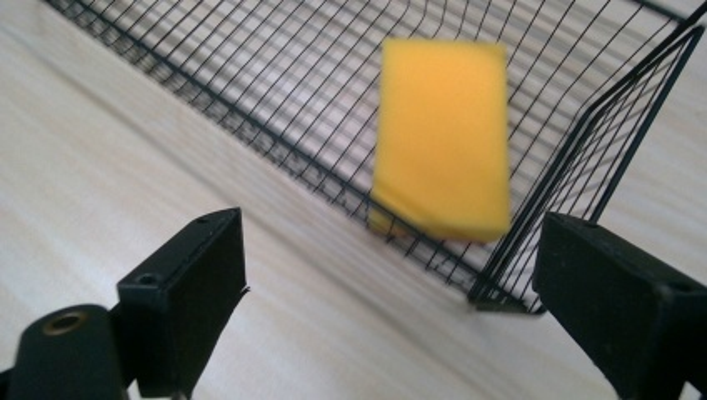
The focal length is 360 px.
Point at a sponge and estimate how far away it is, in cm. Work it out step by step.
Position in the image: (441, 167)
Opposite edges: (379, 135), (505, 143)
Span in pixels = √((505 - 379)² + (143 - 135)²) = 126 px
Physical span ≈ 6.4 cm
Depth = focal length · physical span / span in pixels = 360 · 6.4 / 126 = 18.3 cm
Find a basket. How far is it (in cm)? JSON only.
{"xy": [269, 62], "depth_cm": 24.1}
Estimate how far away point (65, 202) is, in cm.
22.1
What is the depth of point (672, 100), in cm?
22.2
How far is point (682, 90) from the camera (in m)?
0.223
